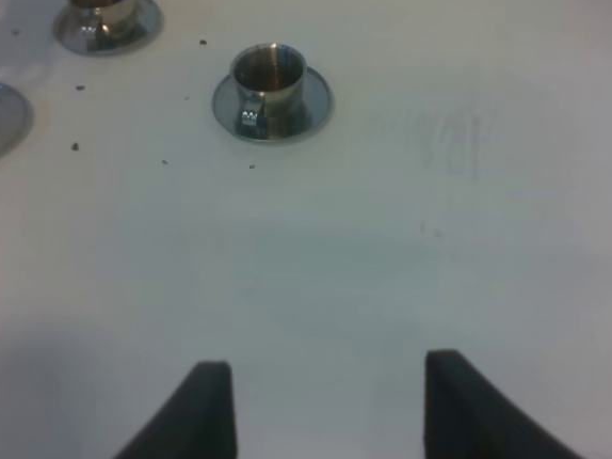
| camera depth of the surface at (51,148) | 51.7 centimetres |
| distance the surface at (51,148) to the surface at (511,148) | 36.6 centimetres |
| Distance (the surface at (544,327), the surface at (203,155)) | 28.0 centimetres |
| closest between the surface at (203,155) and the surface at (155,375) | the surface at (155,375) |
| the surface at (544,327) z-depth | 42.4 centimetres |
